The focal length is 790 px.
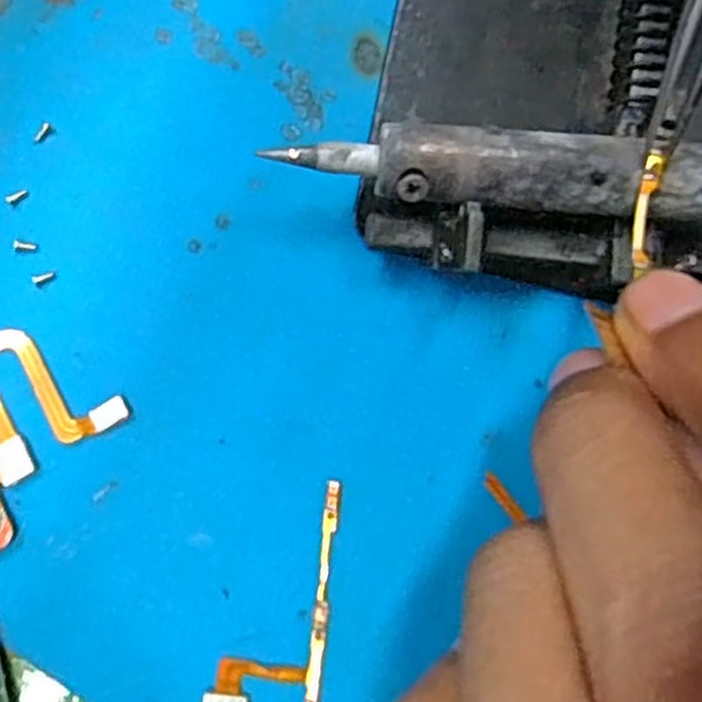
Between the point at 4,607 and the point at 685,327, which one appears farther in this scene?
the point at 4,607

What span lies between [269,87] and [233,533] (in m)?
0.070

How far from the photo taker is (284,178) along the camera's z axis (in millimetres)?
125

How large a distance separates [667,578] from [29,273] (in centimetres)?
9.5

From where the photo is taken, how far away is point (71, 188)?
122mm

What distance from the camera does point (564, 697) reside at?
0.229 ft

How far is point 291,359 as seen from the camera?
0.411ft

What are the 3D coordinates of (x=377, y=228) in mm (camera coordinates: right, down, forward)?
(4, -18, 116)

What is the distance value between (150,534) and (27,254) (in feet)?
0.153

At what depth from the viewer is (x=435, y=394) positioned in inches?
4.99

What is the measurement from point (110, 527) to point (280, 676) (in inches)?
1.25

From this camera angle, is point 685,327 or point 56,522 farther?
point 56,522

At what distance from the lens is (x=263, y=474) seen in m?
0.124

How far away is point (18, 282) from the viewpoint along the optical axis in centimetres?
12.0

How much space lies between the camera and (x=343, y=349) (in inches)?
4.97

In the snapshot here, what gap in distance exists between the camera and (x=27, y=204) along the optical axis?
121 mm

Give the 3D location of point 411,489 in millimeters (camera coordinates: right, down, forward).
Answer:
(9, 20, 125)

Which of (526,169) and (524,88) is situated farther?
(524,88)

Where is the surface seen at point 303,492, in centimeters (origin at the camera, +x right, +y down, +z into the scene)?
(-0.8, 2.0, 12.4)

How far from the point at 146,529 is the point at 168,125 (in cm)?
6.3

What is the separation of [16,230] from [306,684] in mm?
79
